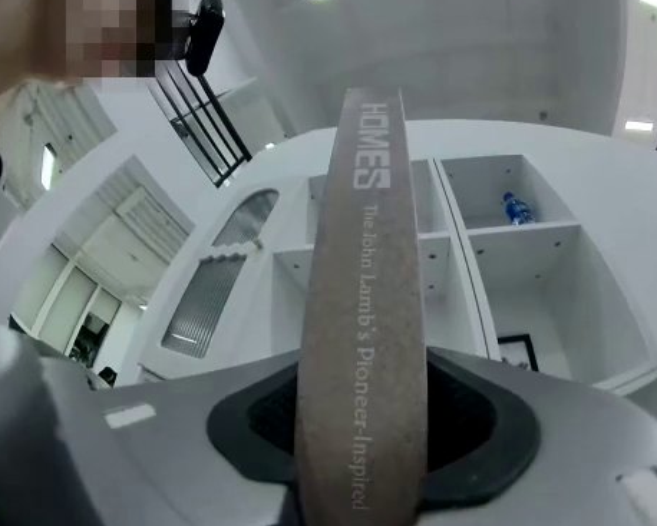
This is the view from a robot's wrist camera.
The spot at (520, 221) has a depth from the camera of 0.42 m.
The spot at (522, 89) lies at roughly 1.84 m from the camera.
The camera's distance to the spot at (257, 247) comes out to 0.52 m.
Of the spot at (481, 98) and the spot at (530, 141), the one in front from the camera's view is the spot at (530, 141).
